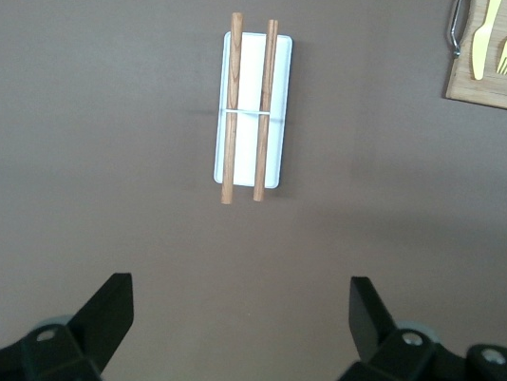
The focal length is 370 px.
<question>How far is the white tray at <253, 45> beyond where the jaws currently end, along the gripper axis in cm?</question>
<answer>roughly 40 cm</answer>
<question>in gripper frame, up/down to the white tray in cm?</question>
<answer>up by 20 cm</answer>
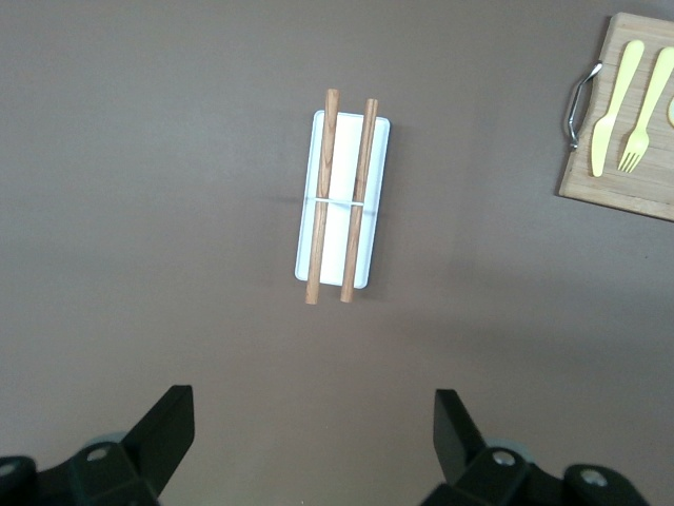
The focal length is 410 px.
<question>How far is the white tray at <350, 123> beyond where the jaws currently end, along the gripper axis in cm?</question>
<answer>roughly 40 cm</answer>
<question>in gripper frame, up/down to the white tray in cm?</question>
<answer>up by 21 cm</answer>
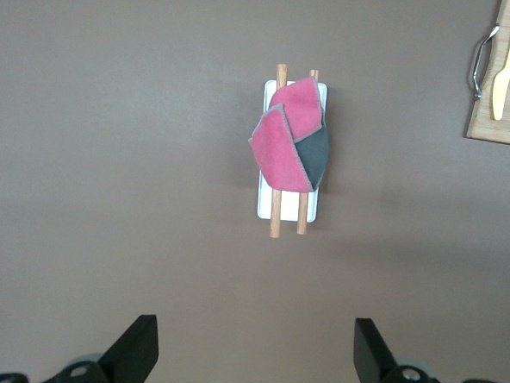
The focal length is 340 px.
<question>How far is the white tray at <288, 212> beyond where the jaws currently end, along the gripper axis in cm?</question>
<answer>roughly 43 cm</answer>
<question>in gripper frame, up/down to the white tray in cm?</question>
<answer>up by 2 cm</answer>
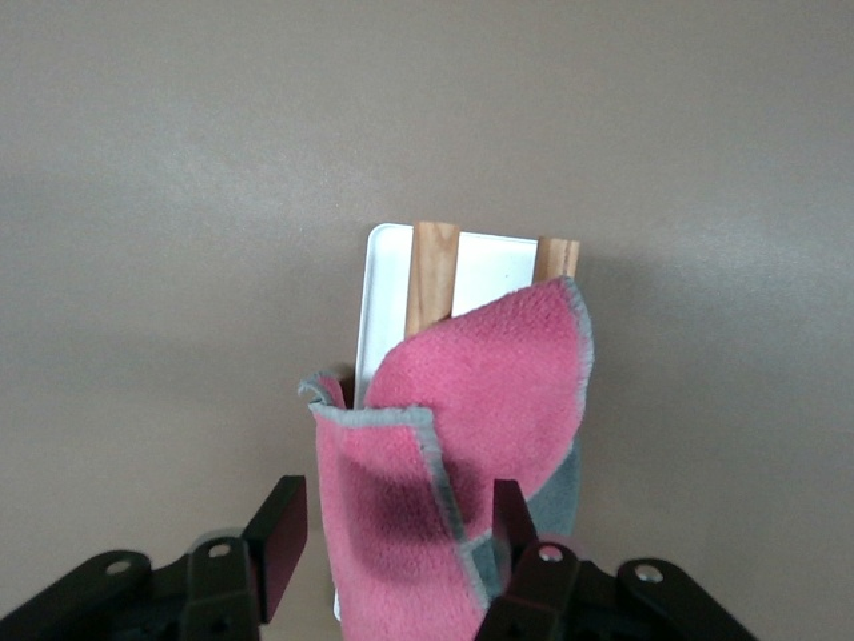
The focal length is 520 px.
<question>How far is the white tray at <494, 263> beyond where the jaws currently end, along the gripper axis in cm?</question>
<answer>roughly 12 cm</answer>
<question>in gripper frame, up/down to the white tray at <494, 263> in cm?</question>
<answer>up by 9 cm</answer>
